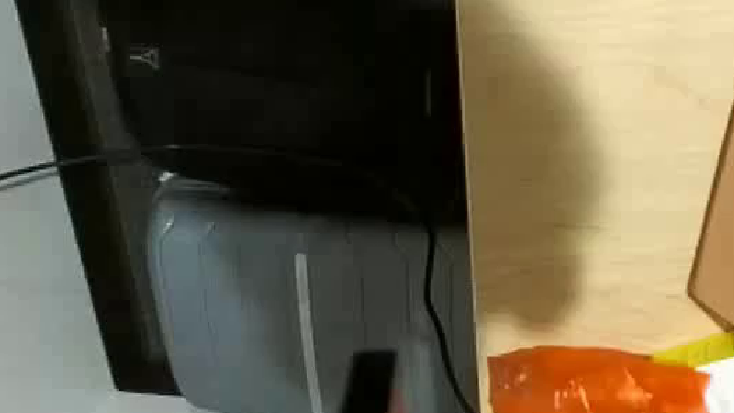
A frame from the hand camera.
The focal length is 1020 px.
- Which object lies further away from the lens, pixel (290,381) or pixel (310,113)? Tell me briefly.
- Probably pixel (290,381).
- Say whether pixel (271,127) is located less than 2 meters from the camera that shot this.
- Yes.
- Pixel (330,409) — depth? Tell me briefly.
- 1.41 meters or so.
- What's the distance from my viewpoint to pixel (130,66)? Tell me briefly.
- That's 1.29 meters.
